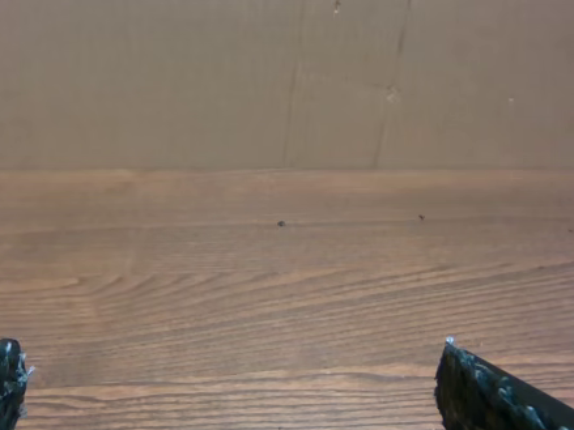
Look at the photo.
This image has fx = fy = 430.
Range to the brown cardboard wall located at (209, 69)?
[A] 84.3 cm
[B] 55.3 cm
[B] 55.3 cm

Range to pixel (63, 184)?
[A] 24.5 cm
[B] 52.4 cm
[B] 52.4 cm

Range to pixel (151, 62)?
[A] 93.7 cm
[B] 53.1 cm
[B] 53.1 cm

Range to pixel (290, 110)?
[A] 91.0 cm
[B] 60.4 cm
[B] 60.4 cm

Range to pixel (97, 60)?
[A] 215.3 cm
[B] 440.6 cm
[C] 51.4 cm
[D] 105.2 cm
[C] 51.4 cm

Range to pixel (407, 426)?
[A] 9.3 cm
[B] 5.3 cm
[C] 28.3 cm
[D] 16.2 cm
[C] 28.3 cm

